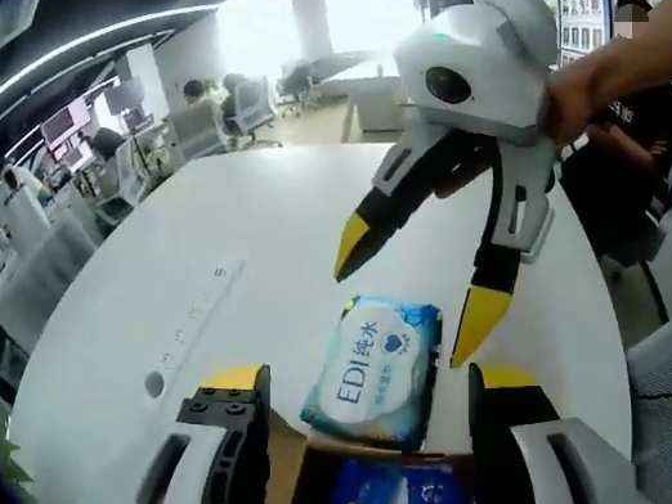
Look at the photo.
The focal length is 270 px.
Weighing the wipes pack at (373, 369) against pixel (507, 89) for camera distance, the nearer is pixel (507, 89).
Judging by eye, the white table at (260, 248) is 44.3 centimeters from the camera.
Looking at pixel (344, 364) and pixel (287, 403), what sits nearer the lens is pixel (344, 364).
The distance between the lens and pixel (520, 88) is 8.1 centimeters.
